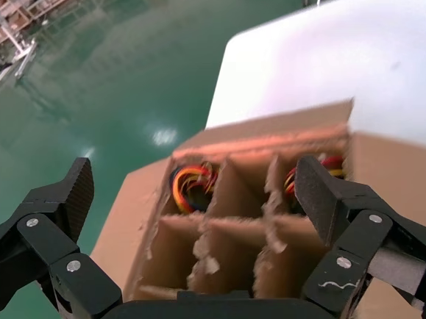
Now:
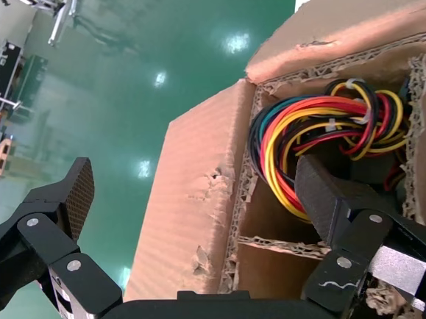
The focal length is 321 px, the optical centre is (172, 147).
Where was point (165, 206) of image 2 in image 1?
[121, 211]
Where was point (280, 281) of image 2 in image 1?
[172, 242]
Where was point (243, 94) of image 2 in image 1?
[168, 162]
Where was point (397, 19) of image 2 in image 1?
[219, 146]
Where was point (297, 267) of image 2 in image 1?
[180, 239]
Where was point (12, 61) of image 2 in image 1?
out of view
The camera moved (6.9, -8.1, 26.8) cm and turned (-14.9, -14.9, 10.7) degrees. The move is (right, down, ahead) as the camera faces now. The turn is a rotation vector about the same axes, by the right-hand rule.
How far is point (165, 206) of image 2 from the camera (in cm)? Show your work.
Same point in image 1: (121, 211)
Lens distortion: small
Without the rotation = (121, 211) rotated by (14.9, 14.9, -10.7) degrees = (210, 127)
Shift in y = 127 - 206 = -79 px
Pixels from centre = 127 - 147 = -20 px
Depth = (focal length × move down - pixels from centre × move ahead) / shift = (321 × (-8.1) - (-20) × 26.8) / (-79) = (-2600.1 - (-536)) / (-79) = -2064.1 / (-79) = 26.1 cm
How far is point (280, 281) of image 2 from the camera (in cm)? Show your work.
Same point in image 1: (172, 242)
Lens distortion: small
Without the rotation = (172, 242) rotated by (14.9, 14.9, -10.7) degrees = (266, 148)
Shift in y = 148 - 281 = -133 px
Pixels from centre = 148 - 147 = 1 px
Depth = (focal length × move down - pixels from centre × move ahead) / shift = (321 × (-8.1) - 1 × 26.8) / (-133) = (-2600.1 - 26.8) / (-133) = -2626.9 / (-133) = 19.8 cm
